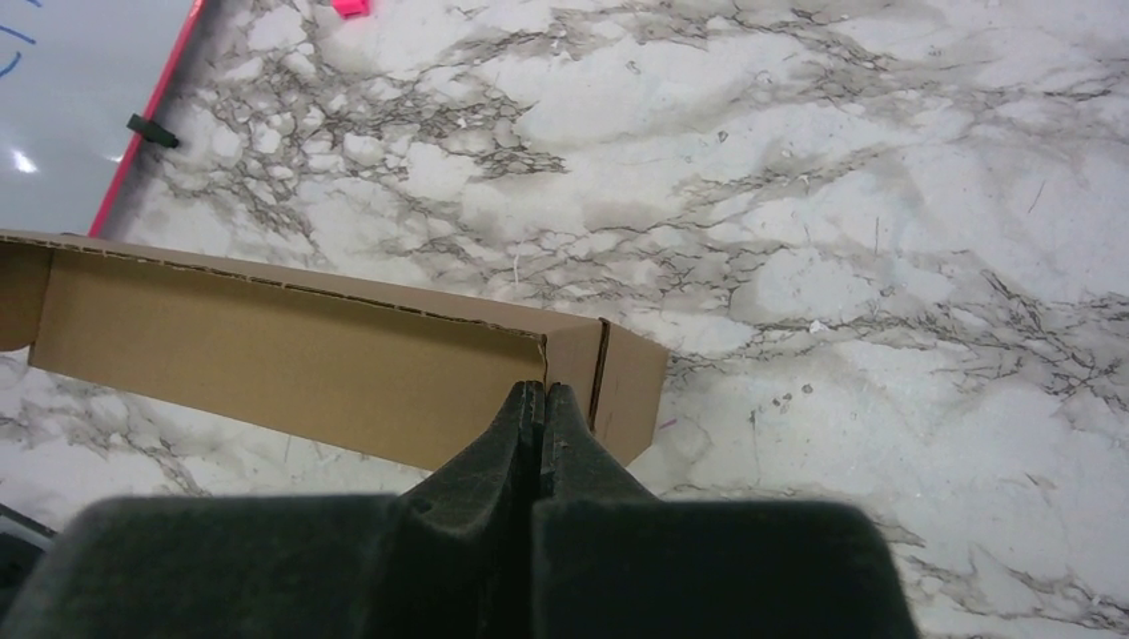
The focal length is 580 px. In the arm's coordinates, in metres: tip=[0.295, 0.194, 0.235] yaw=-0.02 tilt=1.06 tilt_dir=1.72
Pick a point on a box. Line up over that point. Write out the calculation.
Box: pixel (374, 366)
Where the gripper would land: (645, 406)
Offset right in the picture: about -0.077 m
Offset up in the picture: about 0.013 m
Picture right, in the arm's axes = (cos(yaw), sin(yaw)) = (cos(-0.02), sin(-0.02)) = (1.000, -0.020)
Picture up, in the arm's axes = (-sin(yaw), cos(yaw)) = (0.020, 1.000)
Move = offset right * picture right + offset up * picture up = -0.077 * (1.000, -0.020) + 0.013 * (0.020, 1.000) = (-0.077, 0.015) m
Goal = tip + move = (0.295, 0.194) + (-0.077, 0.015) = (0.218, 0.209) m
Distance to move = sqrt((-0.077)^2 + 0.015^2) = 0.078 m
Lined up to begin with (within 0.02 m)? 0.078 >= 0.02, so no
